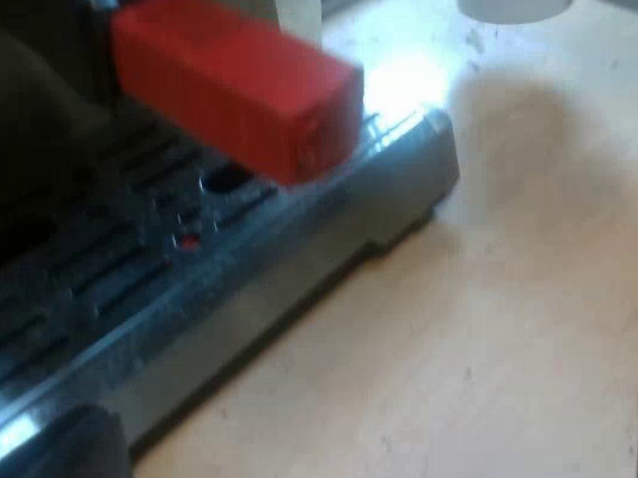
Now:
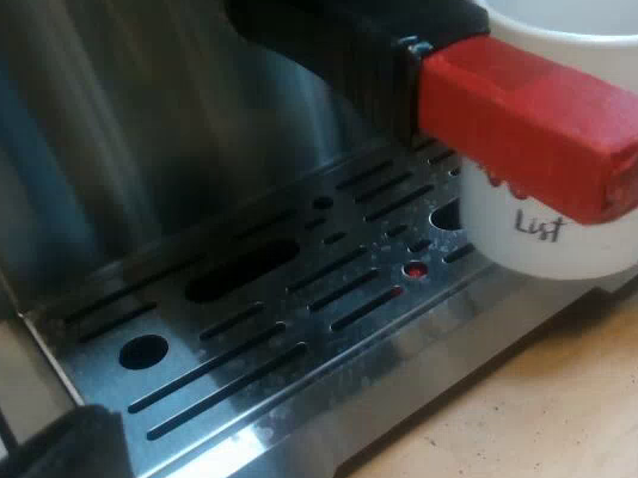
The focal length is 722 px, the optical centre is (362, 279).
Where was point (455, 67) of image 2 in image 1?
[145, 25]
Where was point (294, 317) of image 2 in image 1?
[55, 302]
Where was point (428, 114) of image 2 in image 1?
[124, 77]
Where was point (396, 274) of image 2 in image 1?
[166, 246]
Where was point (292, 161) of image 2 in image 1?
[42, 132]
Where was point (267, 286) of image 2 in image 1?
[20, 272]
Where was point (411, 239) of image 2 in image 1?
[182, 207]
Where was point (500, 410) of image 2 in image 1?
[289, 371]
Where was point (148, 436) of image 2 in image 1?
out of view
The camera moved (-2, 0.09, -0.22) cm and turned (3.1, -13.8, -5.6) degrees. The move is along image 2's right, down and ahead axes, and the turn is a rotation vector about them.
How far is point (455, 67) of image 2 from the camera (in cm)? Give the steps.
Match in image 1: (145, 25)
Lens distortion: small
Without the rotation = (145, 25) rotated by (-3.1, 13.8, 5.6) degrees = (349, 66)
Parallax in x = 349 - 455 = -106 px
Pixels from centre = 349 - 362 = -13 px
Depth = (focal length * move right - pixels from centre * move ahead) / parallax = (722 * (-2) - (-13) * (-0.22)) / (-106) = (-1444 - 2.86) / (-106) = -1446.86 / (-106) = 13.6 cm
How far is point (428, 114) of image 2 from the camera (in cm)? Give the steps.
Match in image 1: (124, 77)
Lens distortion: small
Without the rotation = (124, 77) rotated by (-3.1, 13.8, 5.6) degrees = (325, 114)
Parallax in x = 325 - 428 = -103 px
Pixels from centre = 325 - 362 = -37 px
Depth = (focal length * move right - pixels from centre * move ahead) / parallax = (722 * (-2) - (-37) * (-0.22)) / (-103) = (-1444 - 8.14) / (-103) = -1452.14 / (-103) = 14.1 cm
